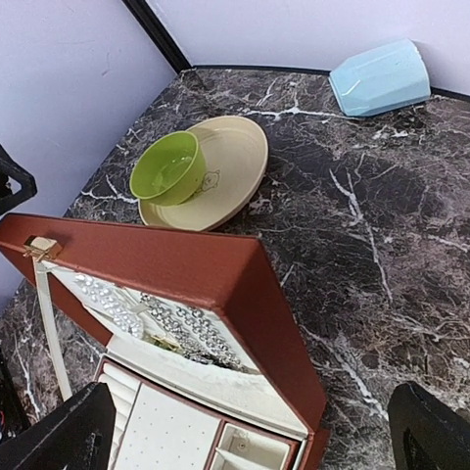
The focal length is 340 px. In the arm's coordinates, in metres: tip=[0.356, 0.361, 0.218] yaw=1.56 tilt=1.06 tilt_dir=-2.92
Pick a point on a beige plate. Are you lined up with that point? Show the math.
Beige plate: pixel (234, 144)
Spot straight below the gripper: (345, 414)
Error right in the image ≈ -0.103 m
Error up in the image ≈ 0.344 m
Image right, in the arm's axes = (cos(yaw), sin(yaw)) = (cos(1.56), sin(1.56)) = (0.011, 1.000)
Image up, in the arm's axes = (-sin(yaw), cos(yaw)) = (-1.000, 0.011)
Move = error right × image right + error up × image up = -0.103 × (0.011, 1.000) + 0.344 × (-1.000, 0.011) = (-0.345, -0.099) m
Goal = tip + move = (0.356, 0.361) + (-0.345, -0.099) = (0.011, 0.262) m
Distance to move = √((-0.345)² + (-0.099)²) = 0.359 m
Lined up (within 0.02 m)? 0.359 ≥ 0.02, so no
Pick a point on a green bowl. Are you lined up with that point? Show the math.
Green bowl: pixel (168, 171)
Spot straight below the gripper: (345, 414)
Error right in the image ≈ -0.206 m
Error up in the image ≈ 0.328 m
Image right, in the arm's axes = (cos(yaw), sin(yaw)) = (cos(1.56), sin(1.56)) = (0.011, 1.000)
Image up, in the arm's axes = (-sin(yaw), cos(yaw)) = (-1.000, 0.011)
Move = error right × image right + error up × image up = -0.206 × (0.011, 1.000) + 0.328 × (-1.000, 0.011) = (-0.330, -0.202) m
Goal = tip + move = (0.356, 0.361) + (-0.330, -0.202) = (0.026, 0.159) m
Distance to move = √((-0.330)² + (-0.202)²) = 0.387 m
Lined up (within 0.02 m)? 0.387 ≥ 0.02, so no
